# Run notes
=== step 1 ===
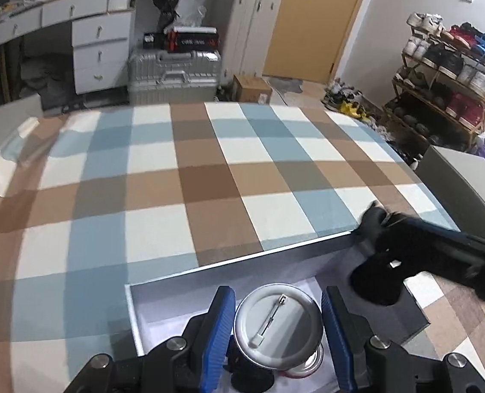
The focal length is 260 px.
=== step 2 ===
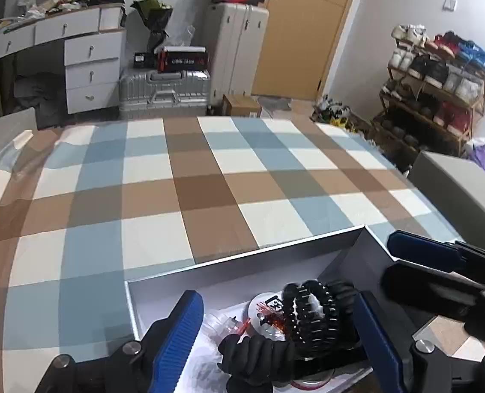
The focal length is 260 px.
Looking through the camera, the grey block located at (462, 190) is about 367 mm away.
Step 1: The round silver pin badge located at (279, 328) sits 101 mm from the camera.
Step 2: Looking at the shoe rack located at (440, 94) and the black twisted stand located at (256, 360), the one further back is the shoe rack.
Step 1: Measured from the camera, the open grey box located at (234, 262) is 158 mm away.
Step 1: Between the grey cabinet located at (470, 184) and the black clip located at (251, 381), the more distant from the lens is the grey cabinet.
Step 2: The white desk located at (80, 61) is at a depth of 1134 mm.
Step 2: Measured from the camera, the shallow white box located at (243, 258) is 157 mm away.
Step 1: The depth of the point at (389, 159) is 440 mm.
